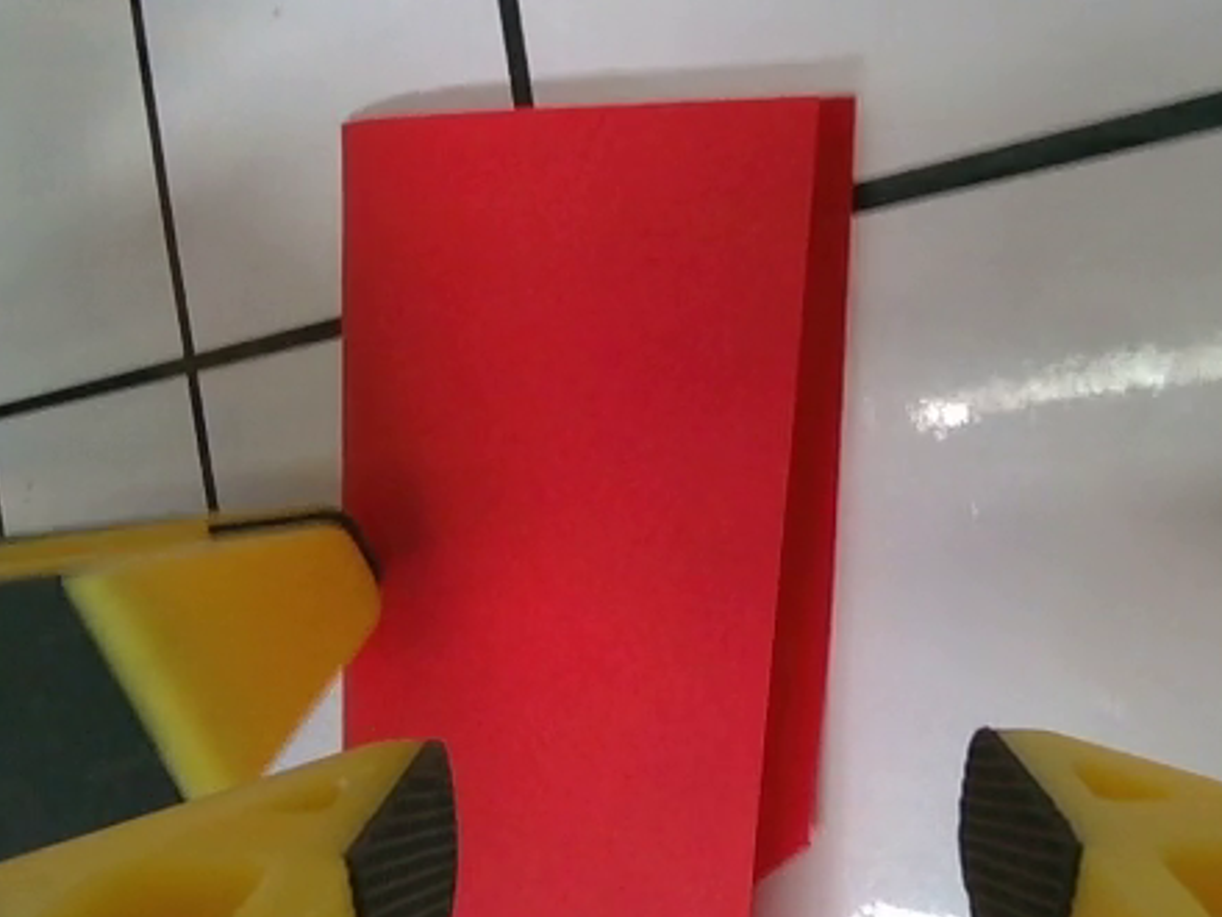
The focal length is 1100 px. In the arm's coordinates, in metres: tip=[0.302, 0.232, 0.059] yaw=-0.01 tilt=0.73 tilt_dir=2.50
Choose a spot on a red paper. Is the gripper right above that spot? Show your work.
Red paper: at (595, 304)
Spot straight below the gripper: (944, 649)
Gap right in the picture ≈ -0.048 m
Gap up in the picture ≈ 0.043 m
Picture right, in the arm's axes = (cos(yaw), sin(yaw)) = (cos(-0.01), sin(-0.01)) = (1.000, -0.010)
Picture up, in the arm's axes = (-sin(yaw), cos(yaw)) = (0.010, 1.000)
Move = gap right × picture right + gap up × picture up = -0.048 × (1.000, -0.010) + 0.043 × (0.010, 1.000) = (-0.048, 0.043) m
New position = tip + move = (0.302, 0.232) + (-0.048, 0.043) = (0.254, 0.275) m
Distance to move = √((-0.048)² + 0.043²) = 0.064 m
Lined up (within 0.02 m)? 0.064 ≥ 0.02, so no
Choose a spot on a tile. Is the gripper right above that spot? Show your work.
Tile: at (40, 90)
Spot straight below the gripper: (944, 649)
Gap right in the picture ≈ -0.211 m
Gap up in the picture ≈ 0.096 m
Picture right, in the arm's axes = (cos(yaw), sin(yaw)) = (cos(-0.01), sin(-0.01)) = (1.000, -0.010)
Picture up, in the arm's axes = (-sin(yaw), cos(yaw)) = (0.010, 1.000)
Move = gap right × picture right + gap up × picture up = -0.211 × (1.000, -0.010) + 0.096 × (0.010, 1.000) = (-0.210, 0.098) m
New position = tip + move = (0.302, 0.232) + (-0.210, 0.098) = (0.092, 0.330) m
Distance to move = √((-0.210)² + 0.098²) = 0.232 m
Lined up (within 0.02 m)? 0.232 ≥ 0.02, so no
